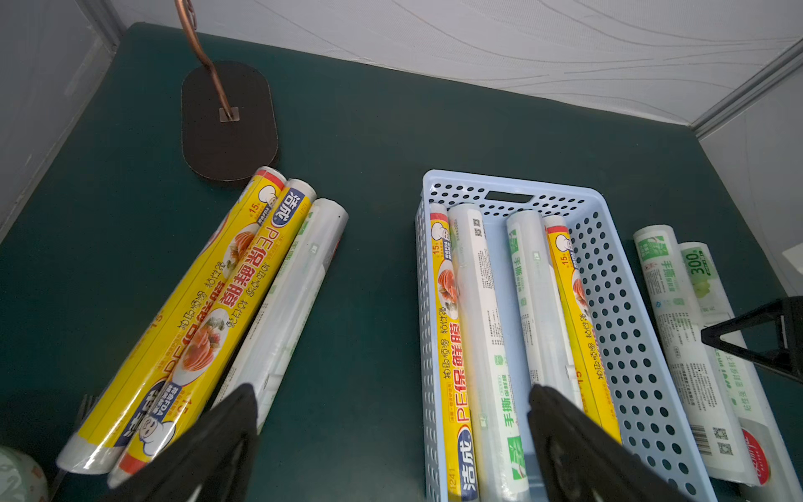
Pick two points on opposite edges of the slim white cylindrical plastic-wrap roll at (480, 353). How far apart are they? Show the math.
True span ≈ 4.3 cm
Opposite edges: (465, 355), (505, 351)
Span in the image = √((505 - 465)² + (355 - 351)²) = 40 px
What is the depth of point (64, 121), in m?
0.409
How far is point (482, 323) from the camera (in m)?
0.314
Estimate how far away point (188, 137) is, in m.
0.380
